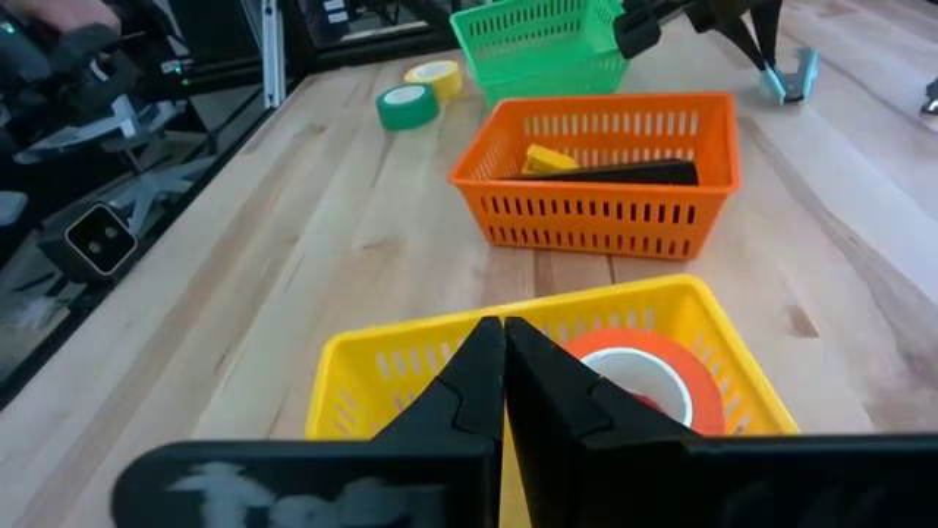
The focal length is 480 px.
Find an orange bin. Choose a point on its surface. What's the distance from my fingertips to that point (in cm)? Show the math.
Where the fingertips would meet: at (513, 343), depth ≈ 10.9 cm
Orange bin: at (595, 198), depth ≈ 24.9 cm
Ahead = object depth − fingertip depth = 24.9 − 10.9 = 14.0 cm
Right of the fingertips ≈ 5.6 cm
Down from the fingertips ≈ -5.1 cm
Straight-line distance = √(ahead² + right² + down²) = √(14.0² + 5.6² + (-5.1)²) = 15.9 cm
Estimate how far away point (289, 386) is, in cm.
25.4
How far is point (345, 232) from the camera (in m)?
0.357
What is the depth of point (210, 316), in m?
0.311
